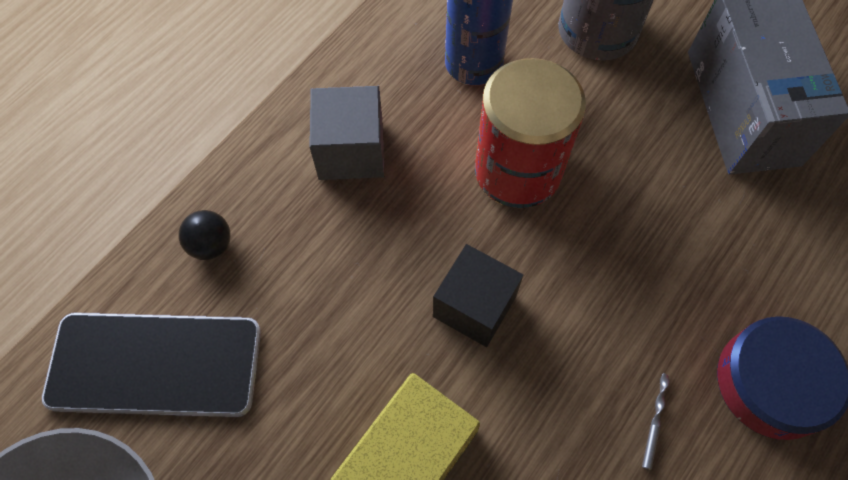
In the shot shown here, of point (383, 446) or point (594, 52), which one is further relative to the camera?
point (594, 52)

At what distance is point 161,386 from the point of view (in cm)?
54.8

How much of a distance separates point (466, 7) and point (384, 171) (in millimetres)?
151

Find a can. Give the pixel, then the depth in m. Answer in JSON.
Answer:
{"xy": [783, 378], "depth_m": 0.522}

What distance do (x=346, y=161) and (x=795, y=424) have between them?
38.3 cm

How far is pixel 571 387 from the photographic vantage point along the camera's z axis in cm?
55.5

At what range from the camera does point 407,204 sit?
617 mm

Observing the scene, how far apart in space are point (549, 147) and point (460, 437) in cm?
21.3

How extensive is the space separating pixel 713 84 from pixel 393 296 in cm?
33.1

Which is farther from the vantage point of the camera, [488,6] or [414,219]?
[414,219]

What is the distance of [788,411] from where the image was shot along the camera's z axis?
0.51 meters

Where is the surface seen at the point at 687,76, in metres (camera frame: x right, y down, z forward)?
(0.239, -0.148, 0.669)

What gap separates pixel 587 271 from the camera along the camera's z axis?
59.3 centimetres

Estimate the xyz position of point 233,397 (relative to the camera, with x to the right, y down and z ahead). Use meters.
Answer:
(-0.141, 0.116, 0.544)

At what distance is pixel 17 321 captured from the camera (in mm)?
1224

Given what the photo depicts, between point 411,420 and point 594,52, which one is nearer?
point 411,420

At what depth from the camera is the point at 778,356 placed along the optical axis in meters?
0.53

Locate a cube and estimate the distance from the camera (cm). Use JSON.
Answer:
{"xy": [346, 132], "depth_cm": 58.1}

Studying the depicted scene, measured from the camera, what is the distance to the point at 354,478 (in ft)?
1.64
